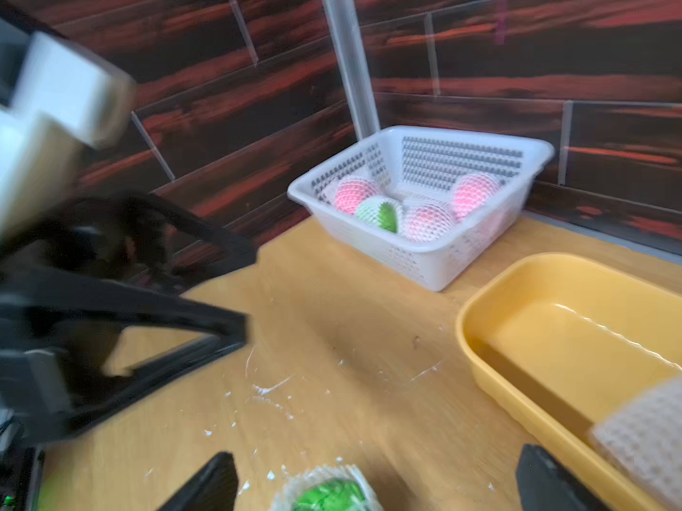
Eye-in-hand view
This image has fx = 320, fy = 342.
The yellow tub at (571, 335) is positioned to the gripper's right.
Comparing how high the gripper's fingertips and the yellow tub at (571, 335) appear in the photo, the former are lower.
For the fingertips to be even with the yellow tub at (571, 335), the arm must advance 21 cm.
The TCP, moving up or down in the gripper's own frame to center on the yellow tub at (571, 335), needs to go 10 cm down.
